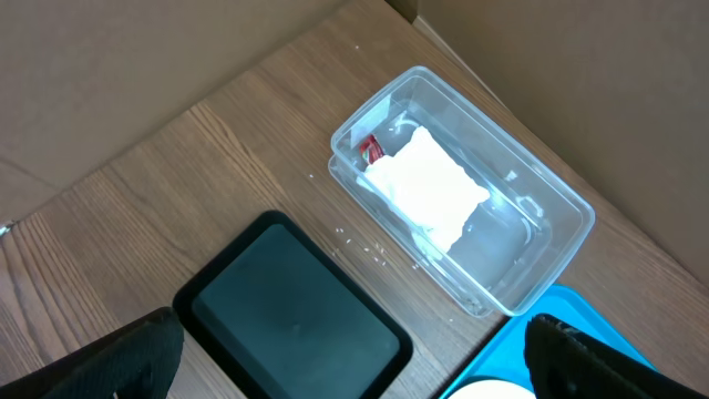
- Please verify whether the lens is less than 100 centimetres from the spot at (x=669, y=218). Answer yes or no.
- yes
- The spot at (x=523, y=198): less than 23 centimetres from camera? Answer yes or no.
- no
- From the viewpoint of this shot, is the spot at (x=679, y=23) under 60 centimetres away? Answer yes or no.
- yes
